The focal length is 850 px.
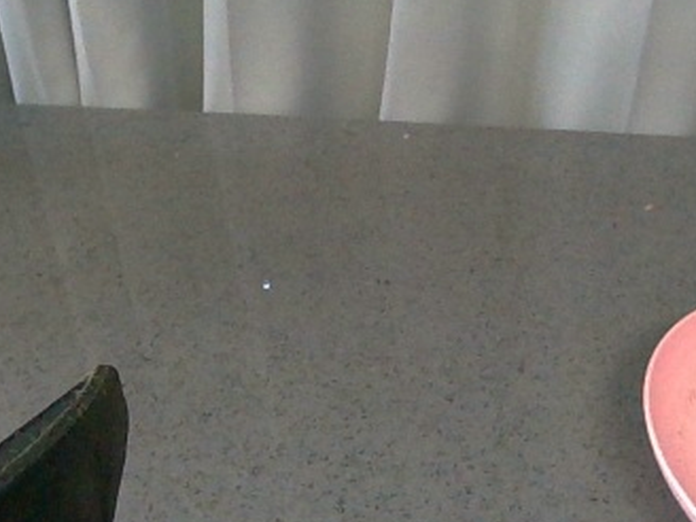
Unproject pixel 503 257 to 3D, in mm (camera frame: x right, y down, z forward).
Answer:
(103, -2, 555)

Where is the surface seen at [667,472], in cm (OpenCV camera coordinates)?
(13.7, 9.1, 36.2)

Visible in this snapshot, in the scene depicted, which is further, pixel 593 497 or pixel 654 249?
pixel 654 249

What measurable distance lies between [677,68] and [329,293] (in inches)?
13.85

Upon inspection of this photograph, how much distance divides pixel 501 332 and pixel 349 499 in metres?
0.15

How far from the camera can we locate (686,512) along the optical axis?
352mm

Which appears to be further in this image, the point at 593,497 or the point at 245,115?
the point at 245,115

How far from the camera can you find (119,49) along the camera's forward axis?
2.367 feet

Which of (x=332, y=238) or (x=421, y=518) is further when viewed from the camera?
(x=332, y=238)

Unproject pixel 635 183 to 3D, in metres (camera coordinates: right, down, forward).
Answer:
(0.219, -0.059, 0.635)

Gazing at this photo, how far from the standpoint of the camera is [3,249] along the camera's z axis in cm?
58.2

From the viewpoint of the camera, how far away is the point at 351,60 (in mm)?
714

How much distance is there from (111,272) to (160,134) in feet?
0.68

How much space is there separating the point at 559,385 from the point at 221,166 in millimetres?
339

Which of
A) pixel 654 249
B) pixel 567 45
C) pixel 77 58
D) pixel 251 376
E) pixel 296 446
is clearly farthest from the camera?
pixel 77 58

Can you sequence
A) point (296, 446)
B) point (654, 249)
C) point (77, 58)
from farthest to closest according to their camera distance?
point (77, 58), point (654, 249), point (296, 446)

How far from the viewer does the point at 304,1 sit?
2.210ft

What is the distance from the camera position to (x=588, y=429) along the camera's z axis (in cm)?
42.4

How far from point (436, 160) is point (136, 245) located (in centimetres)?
24.3

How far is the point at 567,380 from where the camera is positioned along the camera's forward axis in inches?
17.89

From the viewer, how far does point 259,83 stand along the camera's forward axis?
0.72 meters

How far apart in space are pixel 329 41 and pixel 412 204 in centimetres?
17.8

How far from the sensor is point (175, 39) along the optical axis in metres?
0.73
